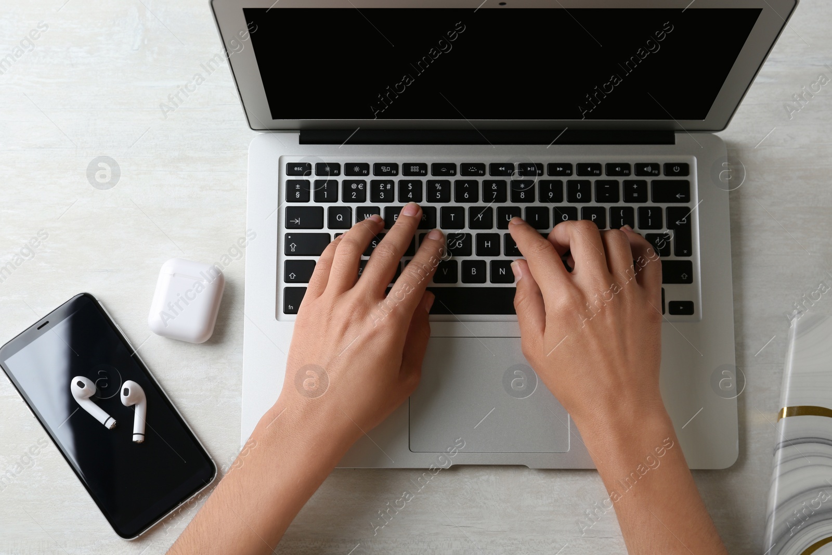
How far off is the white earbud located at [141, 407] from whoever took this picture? Approximately 0.449 m.
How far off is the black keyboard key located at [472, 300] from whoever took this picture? Approximately 0.443 m.
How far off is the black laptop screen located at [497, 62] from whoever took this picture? Approximately 0.401 m.
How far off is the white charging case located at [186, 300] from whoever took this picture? Approximately 0.453 m.
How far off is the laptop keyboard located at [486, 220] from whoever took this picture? Approximately 0.447 m.
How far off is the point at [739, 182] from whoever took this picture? Approximately 0.476 m.
